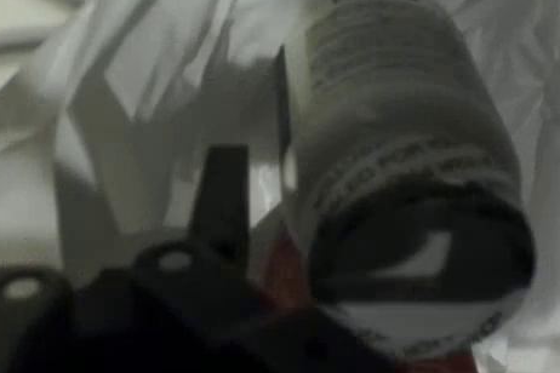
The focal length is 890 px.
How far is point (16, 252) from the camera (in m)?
0.153
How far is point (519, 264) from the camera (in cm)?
14.9
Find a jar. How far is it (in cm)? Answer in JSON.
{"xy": [403, 115], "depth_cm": 15.7}
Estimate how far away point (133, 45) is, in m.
0.162
